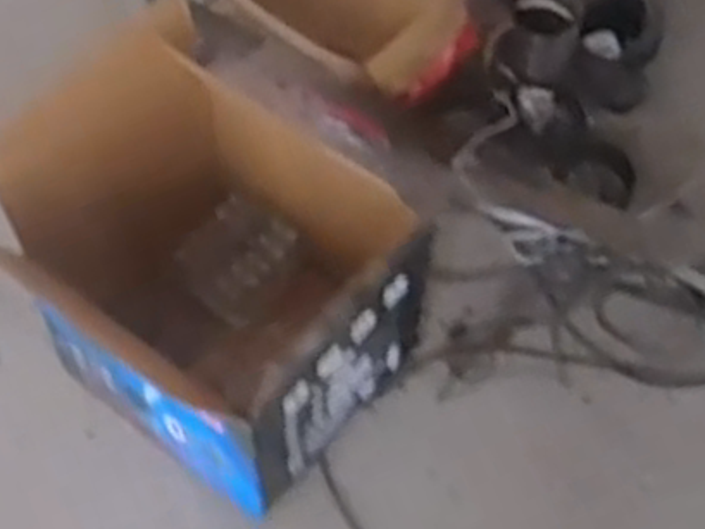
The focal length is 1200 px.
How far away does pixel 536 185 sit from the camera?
5.791ft

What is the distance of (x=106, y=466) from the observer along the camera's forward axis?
1.579m

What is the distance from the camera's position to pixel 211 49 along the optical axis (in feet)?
6.210

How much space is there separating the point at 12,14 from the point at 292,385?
174.4 cm

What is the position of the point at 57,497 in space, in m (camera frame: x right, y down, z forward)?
(-0.392, 0.310, 1.567)

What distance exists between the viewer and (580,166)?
1814mm

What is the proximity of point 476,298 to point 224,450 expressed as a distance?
471 mm

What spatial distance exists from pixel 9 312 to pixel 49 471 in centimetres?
25.1

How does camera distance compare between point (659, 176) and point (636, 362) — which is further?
point (659, 176)

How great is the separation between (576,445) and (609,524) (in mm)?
110

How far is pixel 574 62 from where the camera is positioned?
186.7cm

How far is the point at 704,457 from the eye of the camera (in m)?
1.641

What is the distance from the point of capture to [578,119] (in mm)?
1887

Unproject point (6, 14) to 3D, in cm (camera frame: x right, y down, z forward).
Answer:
(-81.6, -59.0, 278.3)

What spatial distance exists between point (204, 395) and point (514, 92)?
823 millimetres

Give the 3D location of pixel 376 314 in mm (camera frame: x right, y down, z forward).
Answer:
(29, 61, 1462)

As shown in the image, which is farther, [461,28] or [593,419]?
[461,28]

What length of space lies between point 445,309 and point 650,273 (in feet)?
0.968

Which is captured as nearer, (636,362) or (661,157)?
(636,362)

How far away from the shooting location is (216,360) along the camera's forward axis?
1.534 meters

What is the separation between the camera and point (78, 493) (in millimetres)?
1566
